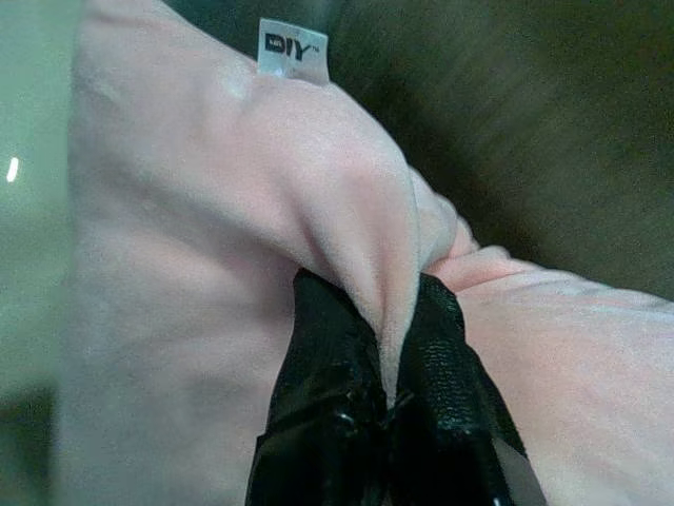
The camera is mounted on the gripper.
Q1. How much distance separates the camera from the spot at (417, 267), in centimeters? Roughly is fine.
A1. About 8 cm.

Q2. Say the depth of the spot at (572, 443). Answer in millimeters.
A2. About 83 mm.

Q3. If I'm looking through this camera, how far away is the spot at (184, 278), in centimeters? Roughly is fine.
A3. About 11 cm.

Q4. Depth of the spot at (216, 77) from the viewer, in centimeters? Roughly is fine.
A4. About 10 cm.

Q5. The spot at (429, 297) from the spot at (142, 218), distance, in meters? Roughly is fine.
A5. About 0.08 m.

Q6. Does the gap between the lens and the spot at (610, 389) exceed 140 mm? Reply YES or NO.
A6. NO.

